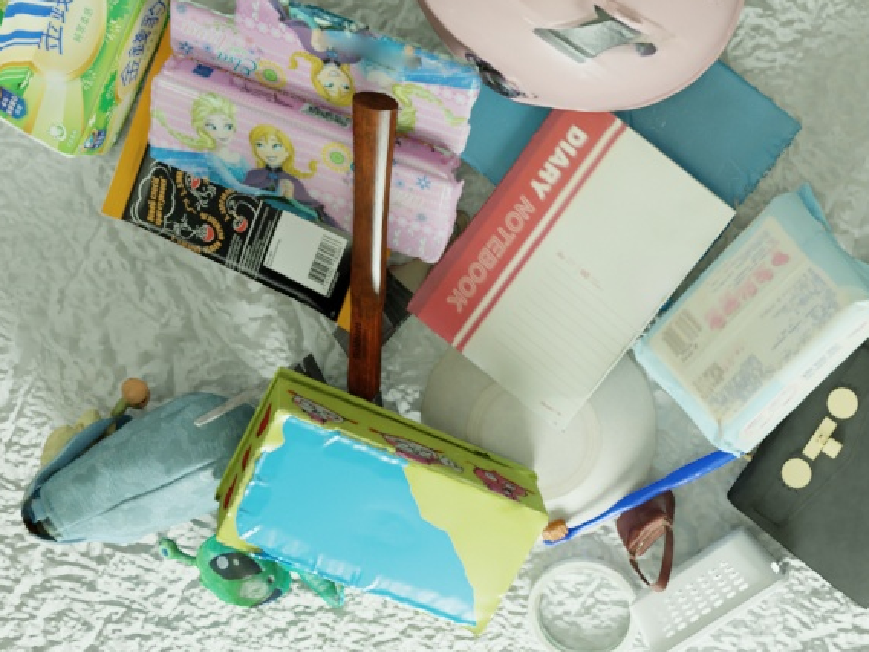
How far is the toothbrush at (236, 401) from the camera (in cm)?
104.0
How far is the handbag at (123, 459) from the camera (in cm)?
110.4
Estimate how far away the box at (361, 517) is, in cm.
103.7
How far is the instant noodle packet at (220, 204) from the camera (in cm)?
106.8
